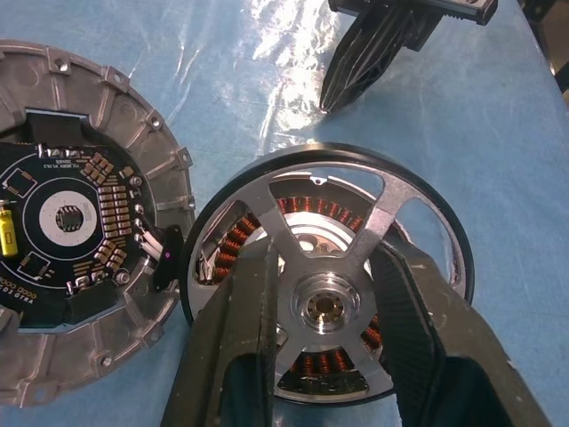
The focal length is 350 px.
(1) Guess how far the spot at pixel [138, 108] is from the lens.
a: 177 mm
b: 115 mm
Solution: b
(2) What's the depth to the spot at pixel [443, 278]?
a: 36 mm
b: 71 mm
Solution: b
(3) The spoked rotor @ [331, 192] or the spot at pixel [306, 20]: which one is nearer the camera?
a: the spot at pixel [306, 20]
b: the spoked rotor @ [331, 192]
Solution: b
